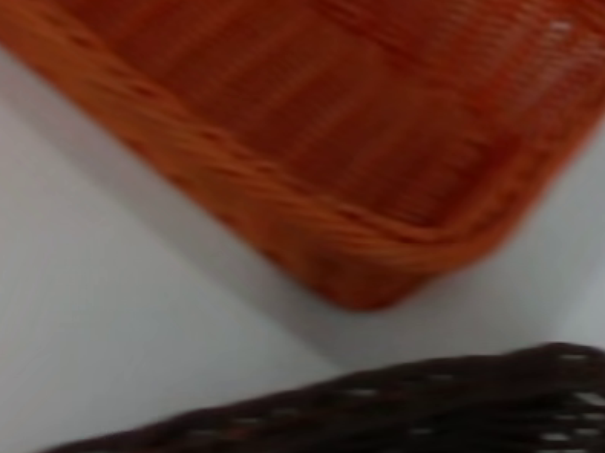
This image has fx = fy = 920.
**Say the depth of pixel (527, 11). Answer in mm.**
396 mm.

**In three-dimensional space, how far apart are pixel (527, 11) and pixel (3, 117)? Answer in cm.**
About 22.2 cm apart.

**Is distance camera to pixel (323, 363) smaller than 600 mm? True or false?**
True.

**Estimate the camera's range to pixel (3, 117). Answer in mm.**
379 mm from the camera.

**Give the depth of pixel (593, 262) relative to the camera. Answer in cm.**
It's roughly 40.4 cm from the lens.

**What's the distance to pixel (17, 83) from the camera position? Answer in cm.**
Pixel (17, 83) sits about 39.0 cm away.

